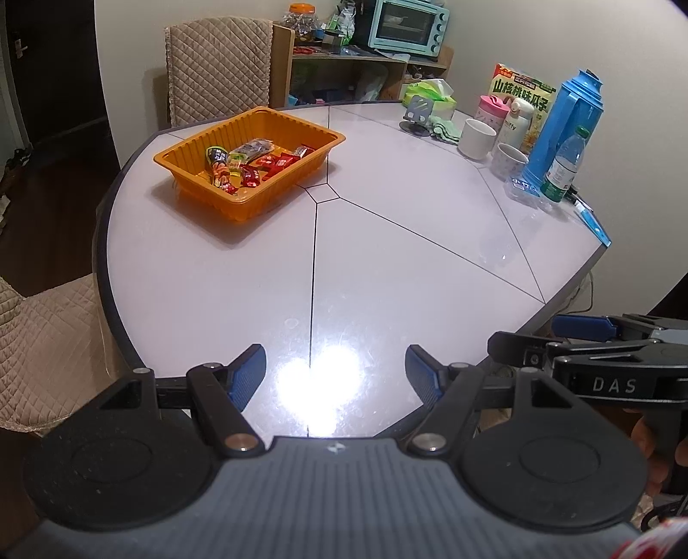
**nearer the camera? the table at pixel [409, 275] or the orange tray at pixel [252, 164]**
The table.

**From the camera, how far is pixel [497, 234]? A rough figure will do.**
Around 55 cm.

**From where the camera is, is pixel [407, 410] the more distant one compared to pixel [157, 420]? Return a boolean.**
True

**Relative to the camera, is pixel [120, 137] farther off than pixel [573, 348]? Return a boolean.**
True

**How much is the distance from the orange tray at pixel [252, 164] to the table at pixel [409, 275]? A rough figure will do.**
Around 35 cm.

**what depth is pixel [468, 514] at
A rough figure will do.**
Around 4 cm.

